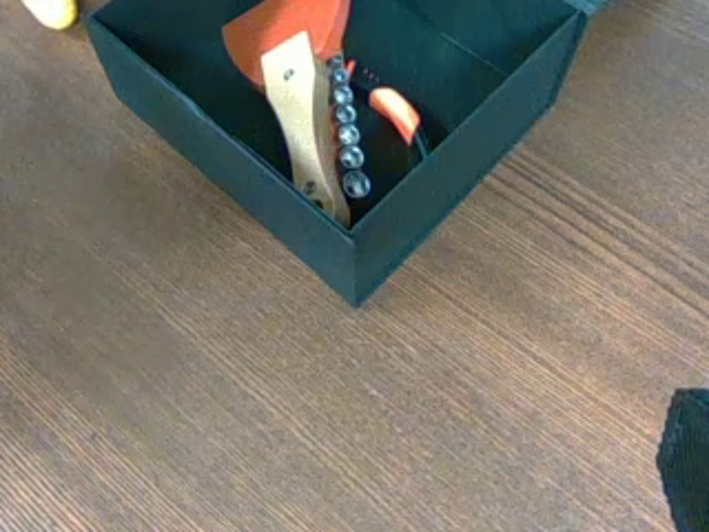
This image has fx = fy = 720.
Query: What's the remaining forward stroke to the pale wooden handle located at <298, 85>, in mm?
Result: About 318mm, forward only.
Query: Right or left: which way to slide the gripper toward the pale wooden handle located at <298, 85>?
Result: Easy: left.
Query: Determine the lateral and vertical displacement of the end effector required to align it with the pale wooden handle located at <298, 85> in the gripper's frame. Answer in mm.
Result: You'd move 11mm left and 59mm down.
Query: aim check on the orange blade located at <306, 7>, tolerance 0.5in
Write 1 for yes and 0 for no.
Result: 0
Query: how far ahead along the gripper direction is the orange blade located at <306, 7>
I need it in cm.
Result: 36.4cm more.
